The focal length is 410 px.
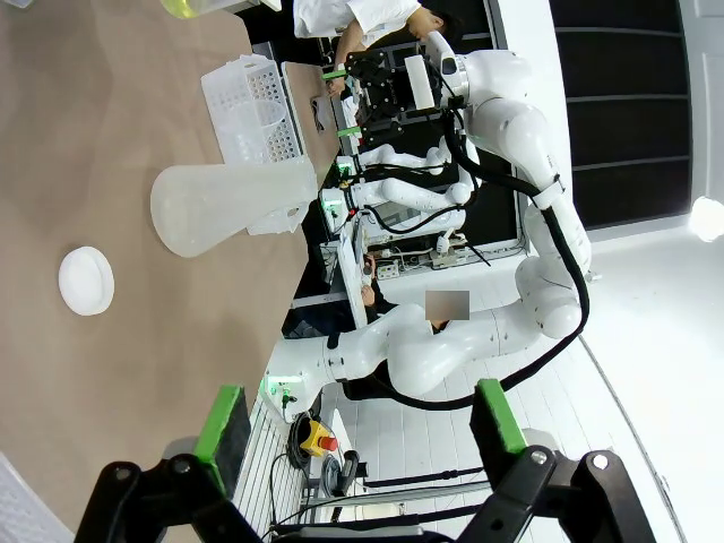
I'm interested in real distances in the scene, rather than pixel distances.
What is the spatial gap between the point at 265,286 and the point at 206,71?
1.204 feet

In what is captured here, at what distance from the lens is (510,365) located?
11.308 ft

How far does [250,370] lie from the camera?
1.821 feet

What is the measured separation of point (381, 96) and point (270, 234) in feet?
1.053

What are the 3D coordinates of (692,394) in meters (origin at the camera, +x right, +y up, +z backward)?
(2.754, -0.954, -2.484)

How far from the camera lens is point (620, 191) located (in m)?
4.502

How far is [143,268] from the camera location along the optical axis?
1.170 feet

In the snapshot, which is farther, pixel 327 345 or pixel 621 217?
pixel 621 217

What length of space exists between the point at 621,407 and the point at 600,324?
3.628 feet

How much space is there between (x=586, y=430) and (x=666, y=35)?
4695 mm

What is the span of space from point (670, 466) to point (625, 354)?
1.252 meters

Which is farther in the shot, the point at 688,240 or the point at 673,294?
the point at 688,240

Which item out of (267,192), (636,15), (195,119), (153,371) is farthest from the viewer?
(636,15)

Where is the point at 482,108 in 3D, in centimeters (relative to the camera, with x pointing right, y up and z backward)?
(19.4, 27.0, -59.0)

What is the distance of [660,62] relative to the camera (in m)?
3.555

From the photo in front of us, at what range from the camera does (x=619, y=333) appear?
3.375 meters

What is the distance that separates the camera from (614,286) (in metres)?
3.955

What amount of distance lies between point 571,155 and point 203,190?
16.163ft

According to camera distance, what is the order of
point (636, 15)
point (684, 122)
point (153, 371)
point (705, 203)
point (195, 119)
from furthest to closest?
point (684, 122)
point (636, 15)
point (705, 203)
point (195, 119)
point (153, 371)

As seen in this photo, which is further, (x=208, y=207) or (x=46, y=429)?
(x=208, y=207)

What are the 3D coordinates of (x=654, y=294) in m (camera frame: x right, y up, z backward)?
(3.188, -0.171, -3.634)

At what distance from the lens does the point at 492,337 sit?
84.8 cm

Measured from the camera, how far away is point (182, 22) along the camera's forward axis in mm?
479
